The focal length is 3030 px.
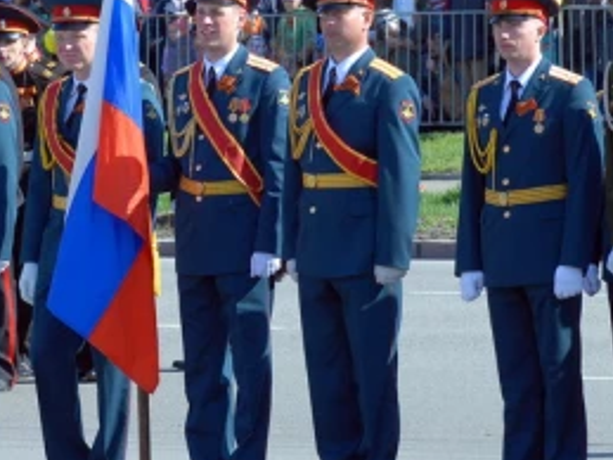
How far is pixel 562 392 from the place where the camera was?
35.9 feet

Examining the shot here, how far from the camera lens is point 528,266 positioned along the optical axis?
11.0m

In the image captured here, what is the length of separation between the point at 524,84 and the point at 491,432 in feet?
9.12

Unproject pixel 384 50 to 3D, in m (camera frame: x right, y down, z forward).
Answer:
(0.66, -1.50, 25.47)

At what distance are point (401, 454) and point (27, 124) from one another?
3578mm

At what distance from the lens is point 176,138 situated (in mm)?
11703

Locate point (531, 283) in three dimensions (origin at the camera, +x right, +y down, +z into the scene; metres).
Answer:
(0.81, 0.19, 10.95)

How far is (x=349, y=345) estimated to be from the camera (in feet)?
37.3

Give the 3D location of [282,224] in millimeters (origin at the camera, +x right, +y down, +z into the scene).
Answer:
(-89, -22, 11358)

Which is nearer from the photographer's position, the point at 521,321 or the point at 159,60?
the point at 521,321

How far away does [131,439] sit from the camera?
537 inches

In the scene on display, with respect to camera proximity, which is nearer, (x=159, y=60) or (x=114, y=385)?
(x=114, y=385)

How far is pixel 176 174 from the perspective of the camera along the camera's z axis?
38.6ft

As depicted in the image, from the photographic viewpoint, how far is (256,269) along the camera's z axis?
11.3 m

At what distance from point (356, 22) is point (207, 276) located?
1113 millimetres

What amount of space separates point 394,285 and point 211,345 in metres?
0.77

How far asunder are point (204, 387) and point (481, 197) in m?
1.29

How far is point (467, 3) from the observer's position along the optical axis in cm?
2533

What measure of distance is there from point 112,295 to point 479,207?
142 cm

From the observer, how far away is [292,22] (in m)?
25.3
